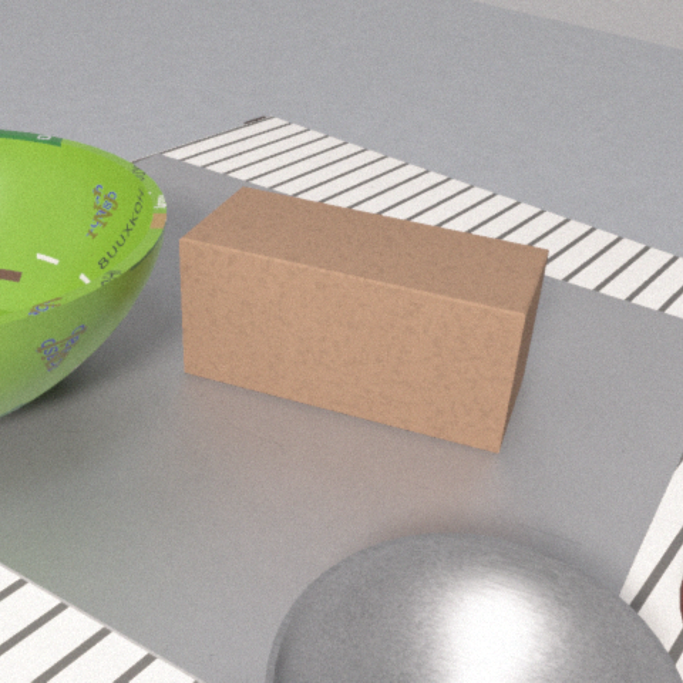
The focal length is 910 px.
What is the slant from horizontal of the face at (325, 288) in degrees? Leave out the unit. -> 90
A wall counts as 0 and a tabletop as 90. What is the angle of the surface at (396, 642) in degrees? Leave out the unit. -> 44
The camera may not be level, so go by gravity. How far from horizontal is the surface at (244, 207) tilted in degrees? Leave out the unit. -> 0
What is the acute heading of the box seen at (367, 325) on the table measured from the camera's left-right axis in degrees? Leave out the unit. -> 19
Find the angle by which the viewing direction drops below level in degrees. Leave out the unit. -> 32
